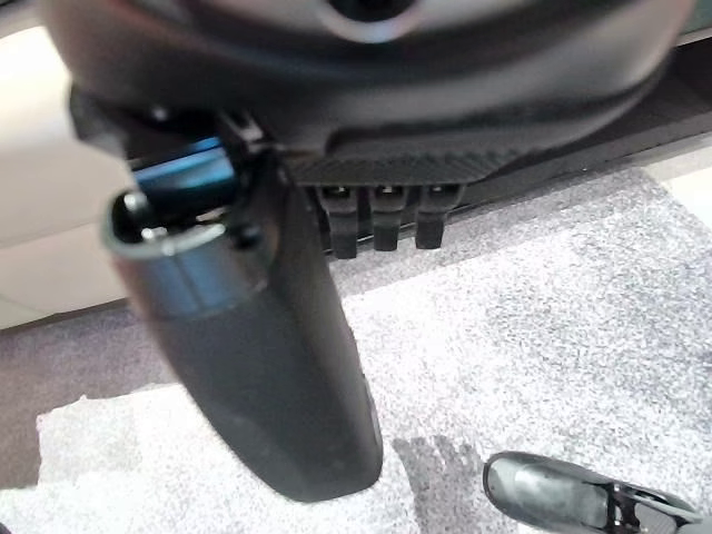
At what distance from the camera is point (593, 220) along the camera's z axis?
48.7cm

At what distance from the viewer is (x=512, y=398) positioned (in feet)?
1.320

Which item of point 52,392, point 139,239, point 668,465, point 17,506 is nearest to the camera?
point 139,239

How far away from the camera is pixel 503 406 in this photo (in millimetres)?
400

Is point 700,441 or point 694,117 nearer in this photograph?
point 700,441

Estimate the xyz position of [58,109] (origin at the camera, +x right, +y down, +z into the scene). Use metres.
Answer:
(-0.247, -0.142, 0.282)

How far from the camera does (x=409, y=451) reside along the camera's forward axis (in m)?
0.395

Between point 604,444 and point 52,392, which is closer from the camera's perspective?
point 604,444

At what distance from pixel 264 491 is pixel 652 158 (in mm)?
727

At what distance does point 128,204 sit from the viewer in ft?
0.193

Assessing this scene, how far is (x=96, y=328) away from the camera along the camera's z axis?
55.4 cm

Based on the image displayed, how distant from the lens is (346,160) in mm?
66

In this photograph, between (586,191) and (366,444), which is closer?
(366,444)

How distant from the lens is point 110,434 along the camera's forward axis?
1.523 ft

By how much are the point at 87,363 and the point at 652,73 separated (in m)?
0.681

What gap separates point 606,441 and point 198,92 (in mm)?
484

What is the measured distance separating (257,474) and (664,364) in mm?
498

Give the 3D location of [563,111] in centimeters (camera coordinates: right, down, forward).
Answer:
(3.3, -2.6, 5.2)

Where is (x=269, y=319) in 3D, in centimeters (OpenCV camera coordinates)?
(-1.6, 0.8, 6.3)

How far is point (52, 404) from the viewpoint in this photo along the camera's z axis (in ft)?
1.646

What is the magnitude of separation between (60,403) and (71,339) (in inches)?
4.08

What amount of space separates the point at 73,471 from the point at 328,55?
62.1 cm

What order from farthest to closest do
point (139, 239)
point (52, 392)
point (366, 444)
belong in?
point (52, 392)
point (366, 444)
point (139, 239)
